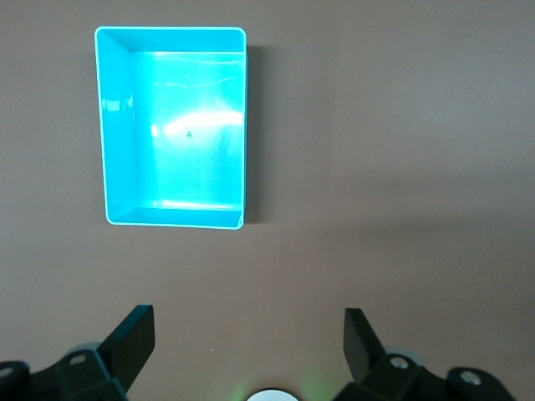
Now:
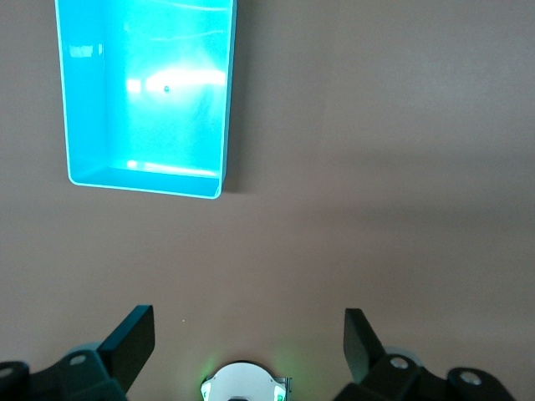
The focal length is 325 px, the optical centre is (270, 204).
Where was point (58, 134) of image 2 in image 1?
[93, 180]
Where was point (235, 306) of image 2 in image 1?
[260, 332]
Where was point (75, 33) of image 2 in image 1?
[112, 90]
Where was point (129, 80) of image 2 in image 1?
[155, 127]
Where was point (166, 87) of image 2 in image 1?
[189, 132]
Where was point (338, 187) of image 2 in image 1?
[350, 211]
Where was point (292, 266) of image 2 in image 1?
[313, 289]
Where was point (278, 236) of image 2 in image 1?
[298, 261]
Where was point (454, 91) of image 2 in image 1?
[449, 116]
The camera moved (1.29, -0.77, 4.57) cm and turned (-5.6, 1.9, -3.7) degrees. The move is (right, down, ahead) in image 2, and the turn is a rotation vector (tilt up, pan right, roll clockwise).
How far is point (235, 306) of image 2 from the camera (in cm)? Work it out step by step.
Match in image 1: (260, 332)
Lens distortion: small
Corrected for the turn = (260, 332) rotated by (5.6, -1.9, 3.7) degrees = (243, 296)
Shift in y = 296 − 306 = -10 px
Pixels from centre = 296 − 204 = 92 px
Depth = (focal length × move down − pixels from centre × move ahead) ÷ shift = (325 × (-0.77) − 92 × 4.57) ÷ (-10) = (-250.25 − 420.44) ÷ (-10) = -670.69 ÷ (-10) = 67.1 cm
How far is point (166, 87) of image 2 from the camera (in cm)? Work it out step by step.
Match in image 1: (189, 132)
Lens distortion: small
Corrected for the turn = (189, 132) rotated by (5.6, -1.9, 3.7) degrees = (181, 91)
Shift in x = 181 − 166 = 15 px
Pixels from centre = 181 − 270 = -89 px
Depth = (focal length × move right − pixels from centre × move ahead) ÷ shift = (325 × 1.29 − (-89) × 4.57) ÷ 15 = (419.25 − (-406.73)) ÷ 15 = 825.98 ÷ 15 = 55.1 cm
